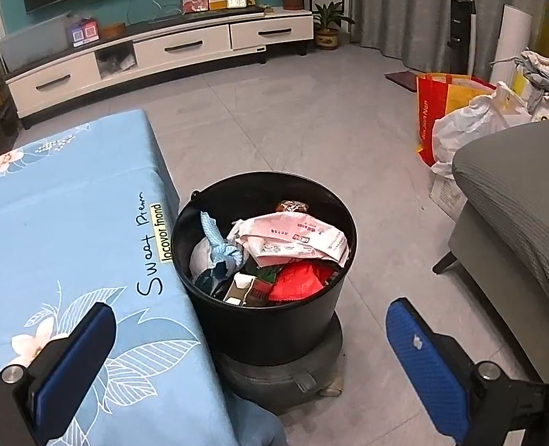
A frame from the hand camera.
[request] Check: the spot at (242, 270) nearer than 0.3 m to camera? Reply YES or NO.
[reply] NO.
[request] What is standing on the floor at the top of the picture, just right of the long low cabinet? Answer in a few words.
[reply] A potted plant
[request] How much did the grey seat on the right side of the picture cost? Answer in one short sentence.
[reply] The photo doesn't show what the seat cost.
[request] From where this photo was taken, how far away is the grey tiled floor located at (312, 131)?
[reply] Approximately 1.38 m.
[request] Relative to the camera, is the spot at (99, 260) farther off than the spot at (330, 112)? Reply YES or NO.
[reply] NO.
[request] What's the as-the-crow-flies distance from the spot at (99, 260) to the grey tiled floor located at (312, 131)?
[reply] roughly 1.17 m
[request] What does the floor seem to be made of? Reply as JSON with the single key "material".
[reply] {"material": "tile"}
